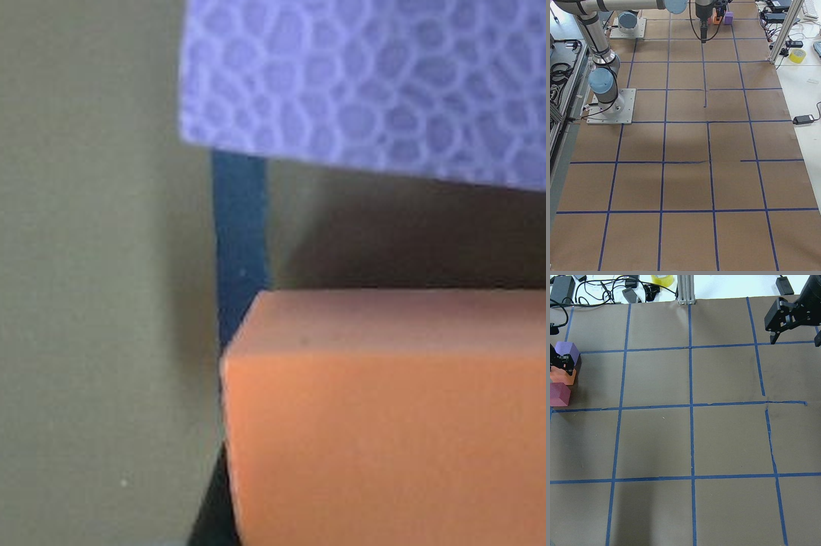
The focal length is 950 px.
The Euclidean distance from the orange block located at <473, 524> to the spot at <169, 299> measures 83 millimeters.
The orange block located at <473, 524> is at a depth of 117 millimeters.
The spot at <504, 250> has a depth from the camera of 174 millimeters.
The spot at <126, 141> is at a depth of 178 millimeters.
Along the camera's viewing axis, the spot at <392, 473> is 117 millimeters out.
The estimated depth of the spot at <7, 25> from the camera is 176 millimeters.
